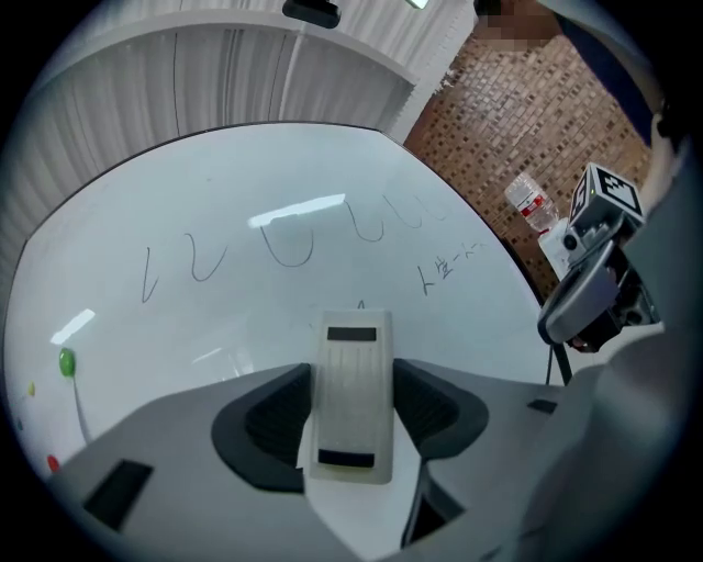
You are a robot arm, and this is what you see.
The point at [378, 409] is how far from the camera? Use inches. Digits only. 3.1
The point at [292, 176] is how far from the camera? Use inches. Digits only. 8.8
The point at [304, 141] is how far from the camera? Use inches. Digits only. 11.6
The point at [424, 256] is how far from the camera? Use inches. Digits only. 8.7
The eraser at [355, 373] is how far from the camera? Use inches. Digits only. 3.6
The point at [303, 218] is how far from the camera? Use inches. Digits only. 7.4
